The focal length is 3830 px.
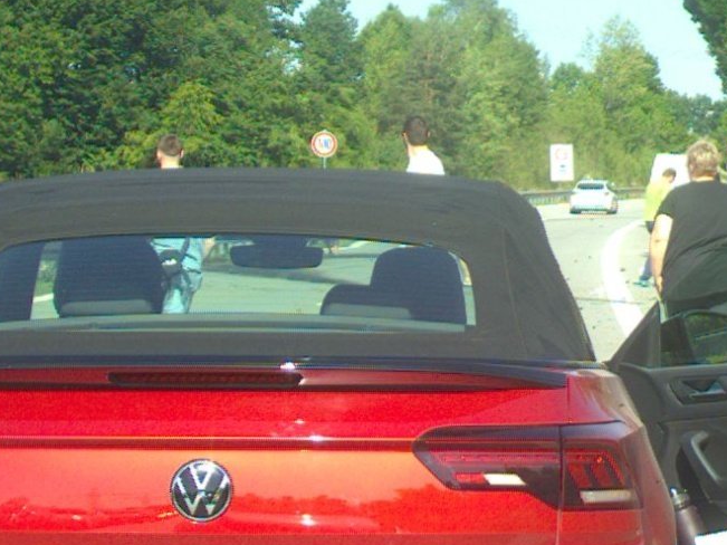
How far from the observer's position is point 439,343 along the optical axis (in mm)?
7193

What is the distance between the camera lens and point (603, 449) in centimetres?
704

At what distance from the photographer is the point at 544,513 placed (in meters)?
6.85

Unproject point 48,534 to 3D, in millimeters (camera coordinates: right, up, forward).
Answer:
(-562, -464, 6864)

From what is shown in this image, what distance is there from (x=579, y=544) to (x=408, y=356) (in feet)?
1.83

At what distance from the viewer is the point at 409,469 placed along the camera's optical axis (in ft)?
22.5

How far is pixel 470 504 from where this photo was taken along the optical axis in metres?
6.90

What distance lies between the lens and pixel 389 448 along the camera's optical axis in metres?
6.86

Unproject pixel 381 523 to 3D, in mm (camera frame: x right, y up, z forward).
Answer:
(33, -444, 6826)

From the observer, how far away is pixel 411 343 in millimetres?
7200

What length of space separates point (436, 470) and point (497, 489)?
0.13m

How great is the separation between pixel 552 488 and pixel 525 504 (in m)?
0.06

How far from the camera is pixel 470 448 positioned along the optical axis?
6841mm

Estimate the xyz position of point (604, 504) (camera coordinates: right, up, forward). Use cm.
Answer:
(44, -42, 701)

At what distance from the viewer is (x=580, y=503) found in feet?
22.5
